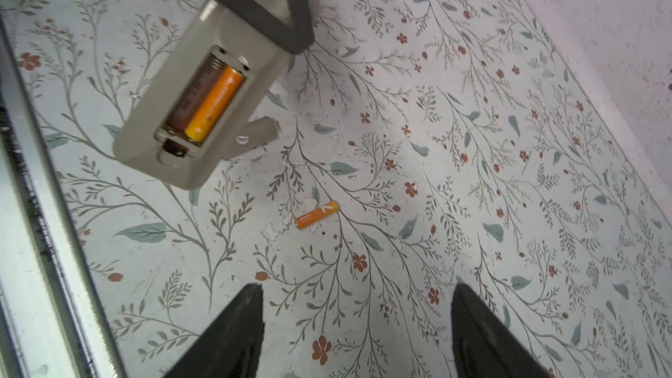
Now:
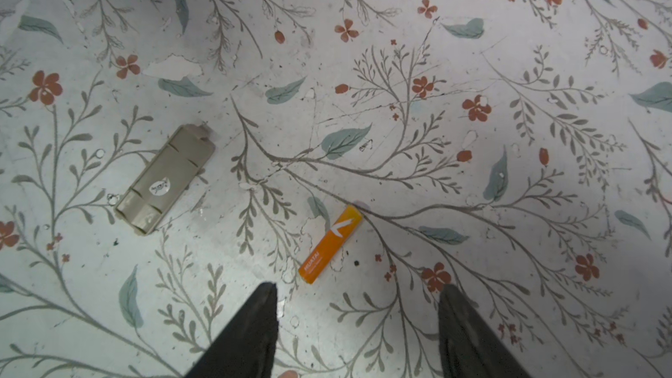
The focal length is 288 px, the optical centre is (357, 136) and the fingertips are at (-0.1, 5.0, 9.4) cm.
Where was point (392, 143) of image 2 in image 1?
[365, 183]
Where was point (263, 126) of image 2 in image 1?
[306, 139]
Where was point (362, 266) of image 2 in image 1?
[325, 236]
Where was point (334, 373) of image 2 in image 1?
[287, 286]
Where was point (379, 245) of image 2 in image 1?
[338, 230]
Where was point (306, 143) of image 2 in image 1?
[324, 160]
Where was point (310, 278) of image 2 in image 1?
[301, 226]
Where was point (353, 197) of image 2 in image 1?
[335, 199]
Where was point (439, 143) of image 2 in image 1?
[387, 195]
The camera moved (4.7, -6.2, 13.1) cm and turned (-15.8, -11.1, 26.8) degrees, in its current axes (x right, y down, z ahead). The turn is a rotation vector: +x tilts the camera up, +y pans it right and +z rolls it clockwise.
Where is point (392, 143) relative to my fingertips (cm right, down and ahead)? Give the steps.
Same point in image 1: (365, 183)
Lens distortion: small, but non-square pixels can throw off triangulation
Depth by eye ≈ 17.1 cm
Right of the camera = (x − centre x) × depth ÷ focal length = (392 − 357) × 17.1 ÷ 288 = 2.1 cm
Down from the camera = (y − centre y) × depth ÷ focal length = (143 − 136) × 17.1 ÷ 288 = 0.4 cm
From the fingertips = (right, down, depth) − fingertips = (2.1, 0.4, 17.1) − (-0.1, 5.0, 9.4) = (2.2, -4.6, 7.7) cm
Between the fingers? no
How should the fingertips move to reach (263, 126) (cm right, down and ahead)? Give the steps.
Same point in image 1: (306, 139)
Lens distortion: small
Corrected for the turn = (306, 139) rotated by (15.8, 11.1, -26.8) degrees = (348, 71)
Disparity in x = 348 − 263 = 85 px
Pixels from centre = 348 − 357 = -9 px
Depth = (focal length × move right − pixels from centre × move ahead) ÷ disparity = (288 × 4.7 − (-9) × 13.1) ÷ 85 = (1353.6 − (-117.9)) ÷ 85 = 1471.5 ÷ 85 = 17.3 cm
Right of the camera = (x − centre x) × depth ÷ focal length = (263 − 357) × 17.3 ÷ 288 = -5.6 cm
Down from the camera = (y − centre y) × depth ÷ focal length = (126 − 136) × 17.3 ÷ 288 = -0.6 cm
From the fingertips = (right, down, depth) − fingertips = (-5.6, -0.6, 17.3) − (-0.1, 5.0, 9.4) = (-5.5, -5.6, 7.9) cm
Between the fingers? no
